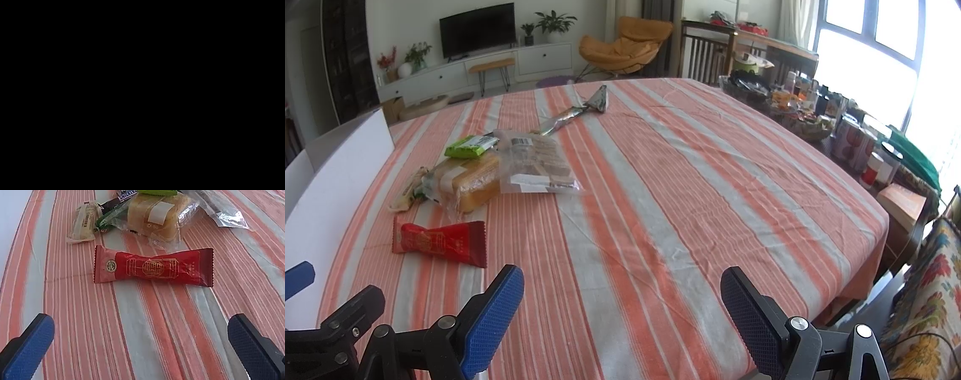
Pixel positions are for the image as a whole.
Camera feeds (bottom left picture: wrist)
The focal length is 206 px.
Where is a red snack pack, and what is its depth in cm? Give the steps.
Location: (154, 267)
Opposite edges: (94, 263), (213, 267)
Span in the image = √((213 − 94)² + (267 − 263)²) = 119 px
Actual span ≈ 13.5 cm
Distance from the camera = focal length × actual span / span in the image = 206 × 13.5 / 119 = 23.4 cm
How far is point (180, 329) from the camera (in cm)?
18.7
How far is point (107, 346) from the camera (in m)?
0.176
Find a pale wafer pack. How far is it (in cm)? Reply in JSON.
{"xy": [84, 223], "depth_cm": 28.4}
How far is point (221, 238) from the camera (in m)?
0.280
